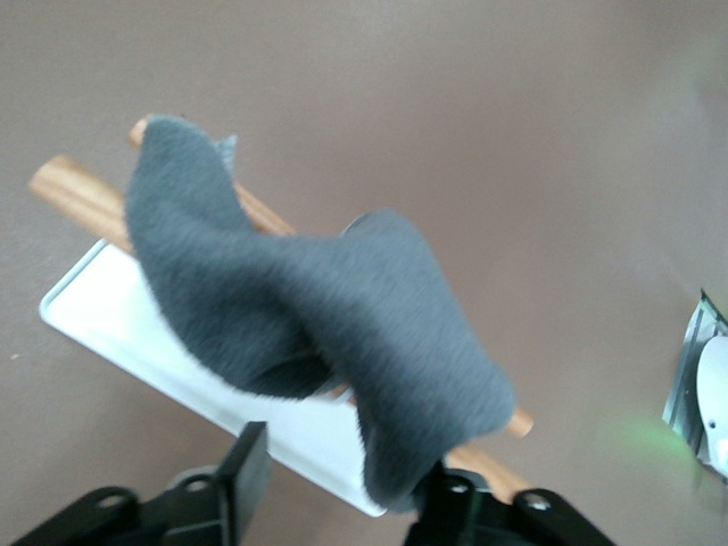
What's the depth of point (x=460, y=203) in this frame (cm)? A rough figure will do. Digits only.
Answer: 38
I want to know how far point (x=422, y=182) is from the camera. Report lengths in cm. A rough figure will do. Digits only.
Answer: 36
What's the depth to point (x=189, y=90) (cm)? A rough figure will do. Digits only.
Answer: 28
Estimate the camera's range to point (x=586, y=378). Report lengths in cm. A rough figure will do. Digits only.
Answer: 42
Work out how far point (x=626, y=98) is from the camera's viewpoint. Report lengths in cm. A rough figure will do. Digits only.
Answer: 54
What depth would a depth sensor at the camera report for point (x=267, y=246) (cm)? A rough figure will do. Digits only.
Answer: 12
